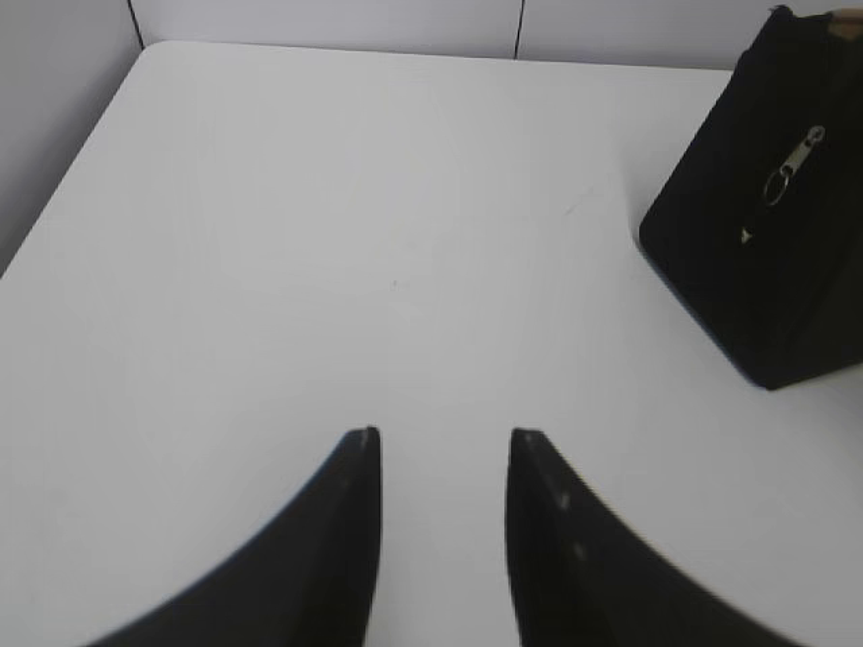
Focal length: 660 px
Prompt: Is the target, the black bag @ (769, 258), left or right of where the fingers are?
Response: right

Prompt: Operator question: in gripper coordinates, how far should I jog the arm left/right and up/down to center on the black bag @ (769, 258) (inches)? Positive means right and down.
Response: (7.3, 1.4)

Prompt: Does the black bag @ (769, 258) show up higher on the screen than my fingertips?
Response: yes

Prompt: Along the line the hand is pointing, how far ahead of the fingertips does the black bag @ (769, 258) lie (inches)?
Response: 10.4

